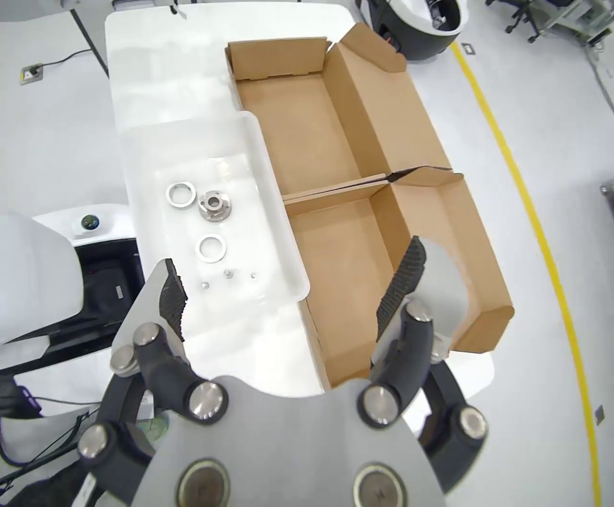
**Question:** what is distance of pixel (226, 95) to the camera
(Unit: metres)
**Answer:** 0.461m.

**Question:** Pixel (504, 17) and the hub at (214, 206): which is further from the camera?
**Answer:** Pixel (504, 17) is the more distant one.

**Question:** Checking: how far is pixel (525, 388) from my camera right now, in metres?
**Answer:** I'd say 1.217m.

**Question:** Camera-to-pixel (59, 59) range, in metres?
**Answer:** Its depth is about 1.041m.

